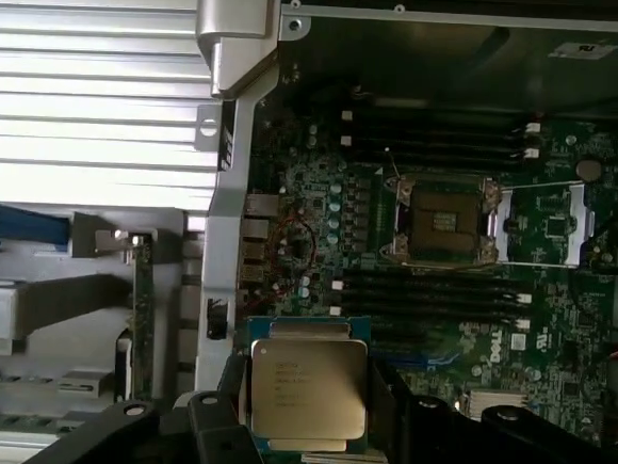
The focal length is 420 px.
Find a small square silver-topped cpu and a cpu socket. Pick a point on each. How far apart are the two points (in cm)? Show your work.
Small square silver-topped cpu: at (309, 383), depth ≈ 13.7 cm
Cpu socket: at (445, 221), depth ≈ 34.6 cm
Offset in the image plane ≈ 14.6 cm
Depth offset = 34.6 − 13.7 = 20.9 cm
Distance = √(offset in the image plane² + depth offset²) = √(14.6² + 20.9²) = 25.5 cm
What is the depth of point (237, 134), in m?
0.218
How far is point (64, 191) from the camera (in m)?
0.379
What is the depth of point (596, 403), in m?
0.344
